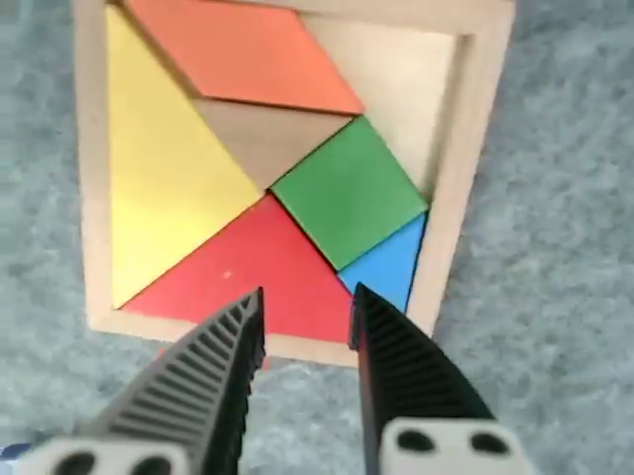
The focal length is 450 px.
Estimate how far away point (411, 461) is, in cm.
6.9
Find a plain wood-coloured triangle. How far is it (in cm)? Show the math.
Position in the image: (267, 139)
Edges: (263, 189), (273, 107)
Span in the image = sqrt((273 - 263)^2 + (189 - 107)^2) = 83 px
Real span: about 2.5 cm
Distance from the camera = focal length * real span / span in the image = 450 * 2.5 / 83 = 13.6 cm
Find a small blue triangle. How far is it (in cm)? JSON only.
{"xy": [383, 269], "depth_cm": 14.6}
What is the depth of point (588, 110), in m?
0.135
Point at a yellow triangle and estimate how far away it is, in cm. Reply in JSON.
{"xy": [179, 187], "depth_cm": 14.2}
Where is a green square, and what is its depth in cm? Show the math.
Position in the image: (349, 193)
Edges: (303, 229), (395, 160)
Span in the image = sqrt((395 - 303)^2 + (229 - 160)^2) = 115 px
Real span: about 3.5 cm
Distance from the camera = focal length * real span / span in the image = 450 * 3.5 / 115 = 13.7 cm
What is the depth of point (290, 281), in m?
0.149
